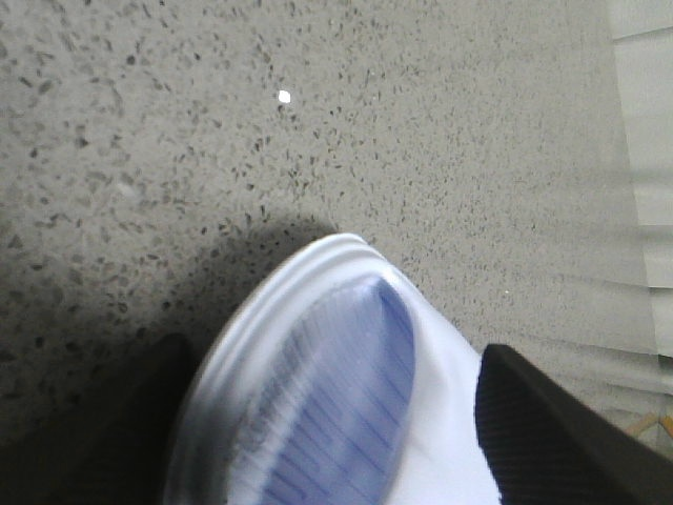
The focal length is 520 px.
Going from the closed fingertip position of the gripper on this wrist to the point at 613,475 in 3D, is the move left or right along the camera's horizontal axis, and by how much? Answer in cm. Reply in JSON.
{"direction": "right", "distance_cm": 3.7}

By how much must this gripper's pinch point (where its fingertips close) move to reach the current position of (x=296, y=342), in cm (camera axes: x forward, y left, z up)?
(1.9, 1.0, 0.4)

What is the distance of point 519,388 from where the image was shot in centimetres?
9.5

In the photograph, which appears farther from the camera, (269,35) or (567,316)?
(567,316)

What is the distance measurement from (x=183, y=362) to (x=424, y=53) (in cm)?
15.4

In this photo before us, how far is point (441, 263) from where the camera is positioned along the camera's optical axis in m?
0.230

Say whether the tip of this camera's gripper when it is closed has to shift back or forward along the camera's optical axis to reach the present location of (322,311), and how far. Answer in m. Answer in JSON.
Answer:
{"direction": "forward", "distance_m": 0.026}

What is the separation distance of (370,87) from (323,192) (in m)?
0.044

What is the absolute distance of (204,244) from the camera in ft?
0.433

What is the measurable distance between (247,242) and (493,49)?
177 mm

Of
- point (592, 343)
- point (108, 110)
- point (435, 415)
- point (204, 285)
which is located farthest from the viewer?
point (592, 343)

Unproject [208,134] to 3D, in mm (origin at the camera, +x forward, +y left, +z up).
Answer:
(131, 32, 25)

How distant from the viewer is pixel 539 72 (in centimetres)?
30.7

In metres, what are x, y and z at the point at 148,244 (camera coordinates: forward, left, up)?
(0.120, 0.044, -0.003)

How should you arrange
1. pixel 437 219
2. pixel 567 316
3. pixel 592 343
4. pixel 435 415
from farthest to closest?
pixel 592 343 → pixel 567 316 → pixel 437 219 → pixel 435 415

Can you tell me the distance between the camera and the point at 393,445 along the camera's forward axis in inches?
5.80

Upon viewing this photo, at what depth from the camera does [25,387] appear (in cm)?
10.2

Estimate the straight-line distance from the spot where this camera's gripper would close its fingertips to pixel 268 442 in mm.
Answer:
27

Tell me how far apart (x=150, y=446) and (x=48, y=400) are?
28 millimetres

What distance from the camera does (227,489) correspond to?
11.4cm

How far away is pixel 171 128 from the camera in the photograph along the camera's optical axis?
0.403 feet

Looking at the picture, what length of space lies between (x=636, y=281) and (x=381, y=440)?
0.534m

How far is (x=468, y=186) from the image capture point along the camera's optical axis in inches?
9.69

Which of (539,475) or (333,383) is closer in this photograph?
(539,475)

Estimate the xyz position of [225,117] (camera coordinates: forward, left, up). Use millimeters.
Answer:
(135, 29, 30)

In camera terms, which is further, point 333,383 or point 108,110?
point 333,383

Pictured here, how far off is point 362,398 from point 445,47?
0.489 feet
